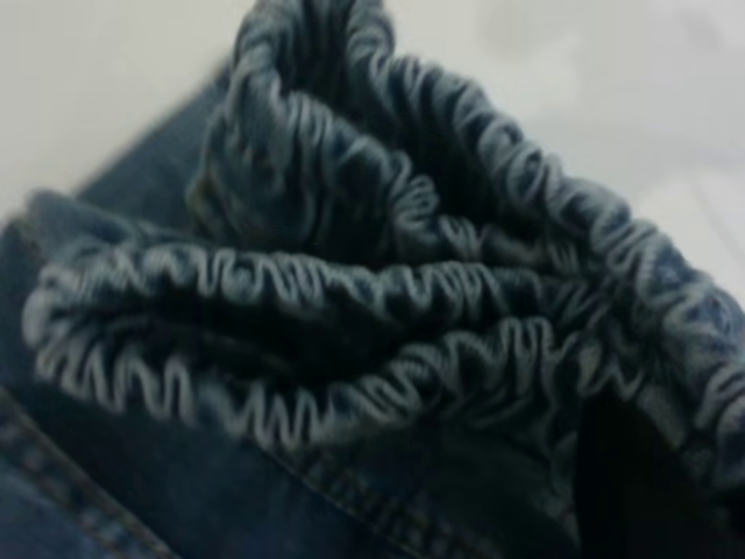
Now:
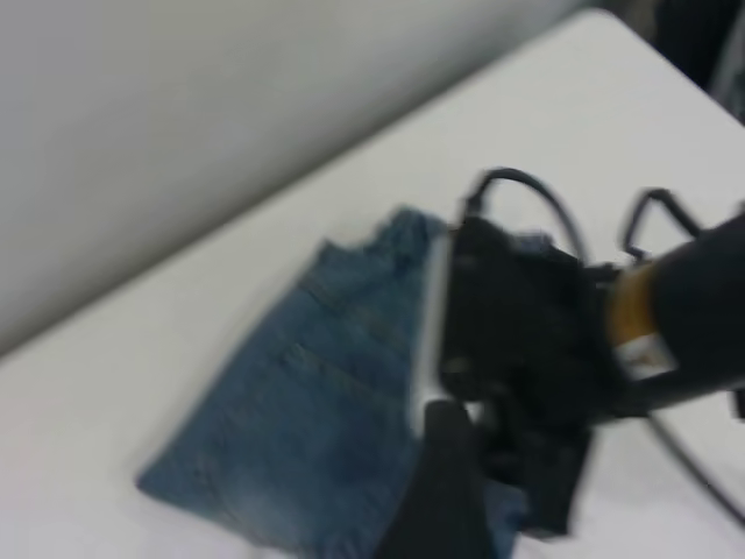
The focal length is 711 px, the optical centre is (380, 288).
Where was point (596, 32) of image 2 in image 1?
out of view
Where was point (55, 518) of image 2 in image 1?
out of view
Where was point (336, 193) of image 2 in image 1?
out of view
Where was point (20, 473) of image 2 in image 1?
out of view
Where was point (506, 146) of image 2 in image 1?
out of view
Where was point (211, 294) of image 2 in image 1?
out of view
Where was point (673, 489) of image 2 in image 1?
out of view
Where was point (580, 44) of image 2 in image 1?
out of view
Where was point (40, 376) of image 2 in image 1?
out of view
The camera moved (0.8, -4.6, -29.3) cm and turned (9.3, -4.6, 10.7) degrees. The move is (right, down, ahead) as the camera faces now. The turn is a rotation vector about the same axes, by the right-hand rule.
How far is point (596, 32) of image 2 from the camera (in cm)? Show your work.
Same point in image 1: out of view, so can't triangulate
Depth ≈ 68.3 cm
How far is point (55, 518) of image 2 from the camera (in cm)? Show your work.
Same point in image 1: out of view, so can't triangulate
Depth ≈ 45.5 cm
